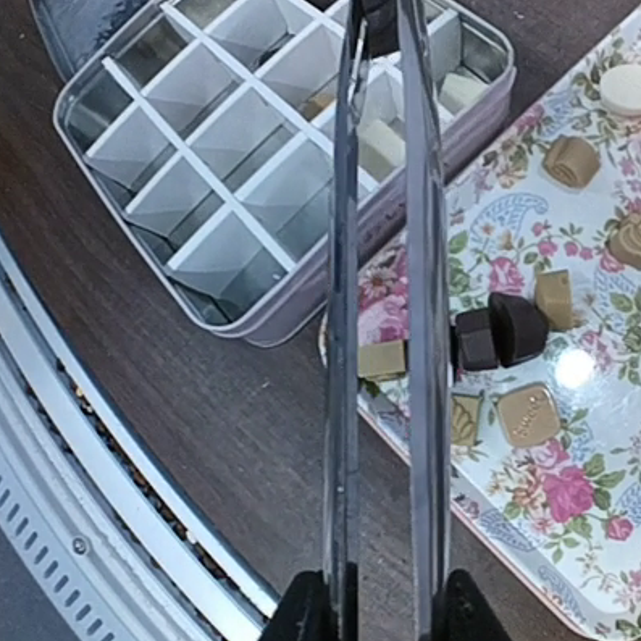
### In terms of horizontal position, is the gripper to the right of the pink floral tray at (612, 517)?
No.

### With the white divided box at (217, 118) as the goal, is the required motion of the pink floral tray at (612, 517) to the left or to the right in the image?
Left.

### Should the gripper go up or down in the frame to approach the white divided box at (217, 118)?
Up.

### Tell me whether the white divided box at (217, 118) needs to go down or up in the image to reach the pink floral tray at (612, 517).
Down.

